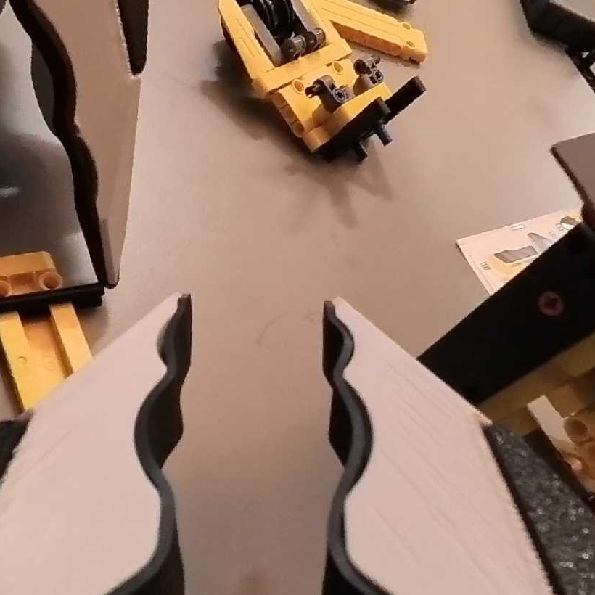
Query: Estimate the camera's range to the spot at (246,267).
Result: 237 mm
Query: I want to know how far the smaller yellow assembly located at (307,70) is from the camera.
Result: 292 mm
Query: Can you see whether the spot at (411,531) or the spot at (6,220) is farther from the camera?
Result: the spot at (6,220)
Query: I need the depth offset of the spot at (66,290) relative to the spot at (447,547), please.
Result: 115 mm
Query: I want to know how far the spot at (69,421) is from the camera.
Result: 90 mm
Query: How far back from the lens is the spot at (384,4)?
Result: 393 mm
